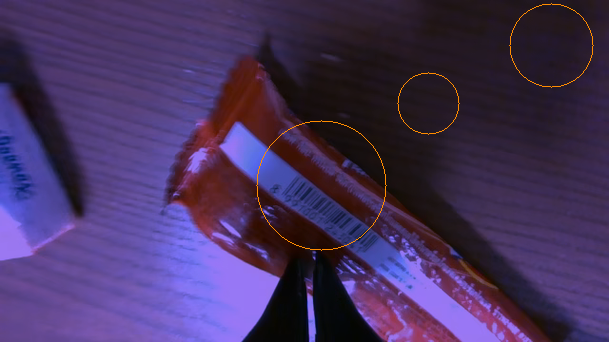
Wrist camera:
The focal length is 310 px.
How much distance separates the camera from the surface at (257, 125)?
8.7 centimeters

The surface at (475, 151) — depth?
9.6 centimeters

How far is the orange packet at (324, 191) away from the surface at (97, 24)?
8.6 centimeters

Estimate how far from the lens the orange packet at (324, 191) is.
8.9 centimeters

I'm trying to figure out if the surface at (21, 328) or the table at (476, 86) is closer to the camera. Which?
the table at (476, 86)

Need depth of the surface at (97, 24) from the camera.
9.4 centimeters

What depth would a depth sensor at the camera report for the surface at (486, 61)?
8.8 centimeters

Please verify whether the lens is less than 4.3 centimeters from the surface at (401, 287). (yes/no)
no

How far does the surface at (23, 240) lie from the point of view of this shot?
9.5 centimeters

